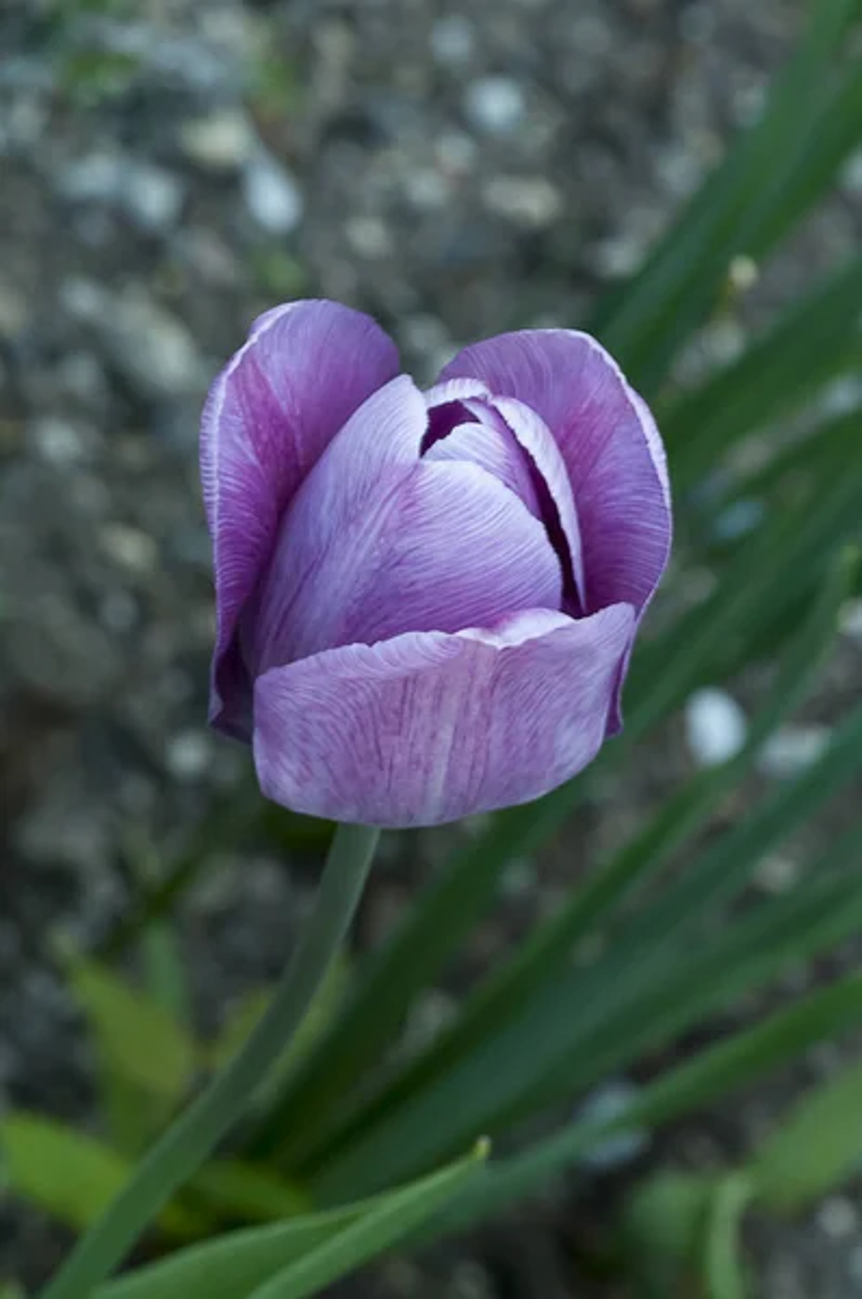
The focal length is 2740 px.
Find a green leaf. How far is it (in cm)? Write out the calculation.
Pixel: (603, 886)
Opposite edges: (304, 1168), (854, 553)
Span in the image = sqrt((854 - 304)^2 + (1168 - 553)^2) = 825 px
Physical span ≈ 14.8 cm
Depth = focal length * physical span / span in the image = 2740 * 14.8 / 825 = 49.2 cm
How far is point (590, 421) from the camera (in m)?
0.333
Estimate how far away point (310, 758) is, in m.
0.318
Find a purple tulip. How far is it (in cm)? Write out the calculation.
Pixel: (423, 561)
Opposite edges: (414, 821), (466, 349)
Span in the image = sqrt((466 - 414)^2 + (821 - 349)^2) = 475 px
Physical span ≈ 5.6 cm
Depth = focal length * physical span / span in the image = 2740 * 5.6 / 475 = 32.3 cm
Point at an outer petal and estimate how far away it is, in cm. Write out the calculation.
Pixel: (276, 449)
Opposite edges: (211, 717), (323, 302)
Span in the image = sqrt((323 - 211)^2 + (717 - 302)^2) = 430 px
Physical span ≈ 5.2 cm
Depth = focal length * physical span / span in the image = 2740 * 5.2 / 430 = 33.1 cm
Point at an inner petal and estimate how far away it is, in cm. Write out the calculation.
Pixel: (403, 563)
Opposite edges: (260, 600), (544, 529)
Span in the image = sqrt((544 - 260)^2 + (600 - 529)^2) = 293 px
Physical span ≈ 3.4 cm
Depth = focal length * physical span / span in the image = 2740 * 3.4 / 293 = 31.8 cm
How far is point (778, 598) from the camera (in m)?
0.499
